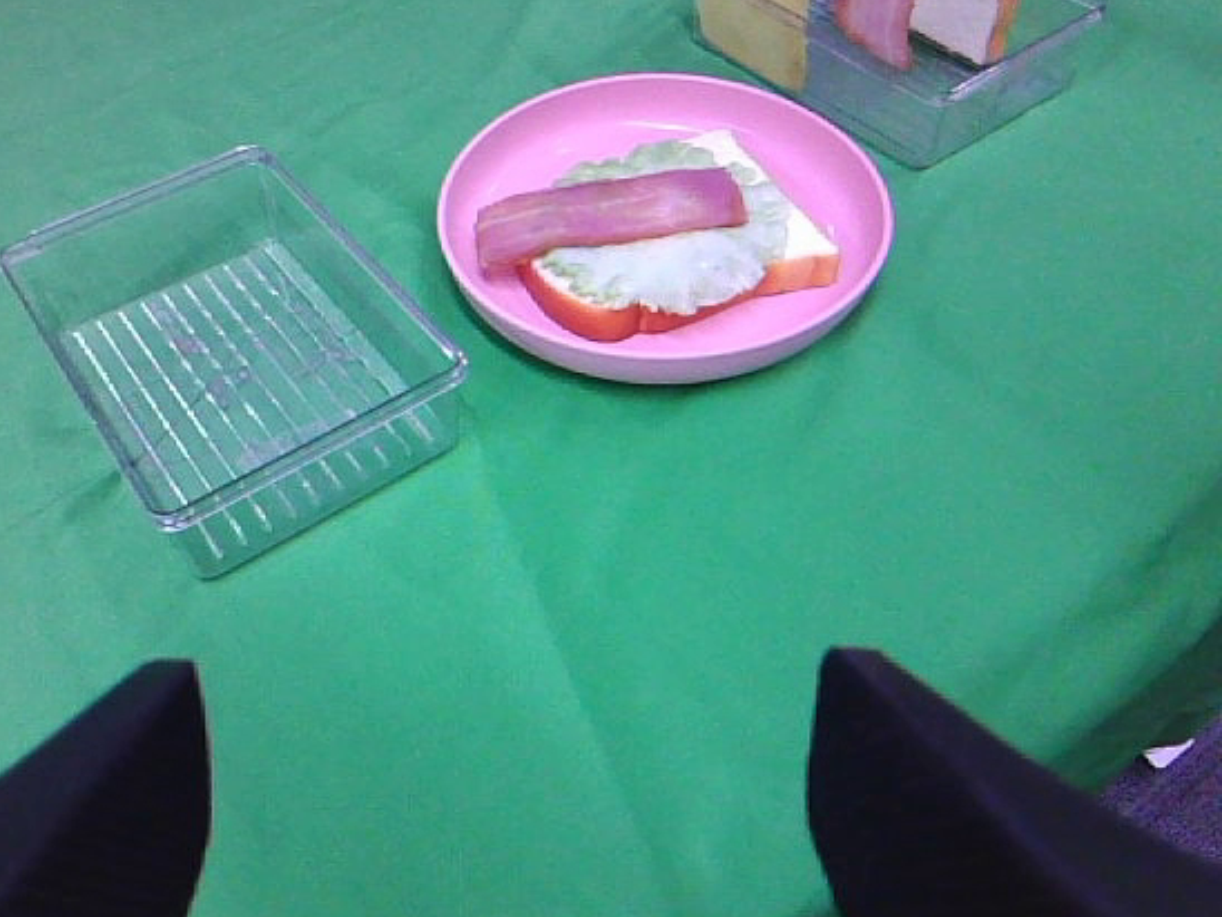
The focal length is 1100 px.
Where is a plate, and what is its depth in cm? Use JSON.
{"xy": [585, 121], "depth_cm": 58.2}
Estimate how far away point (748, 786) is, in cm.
36.6
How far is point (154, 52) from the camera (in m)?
0.688
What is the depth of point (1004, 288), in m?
0.512
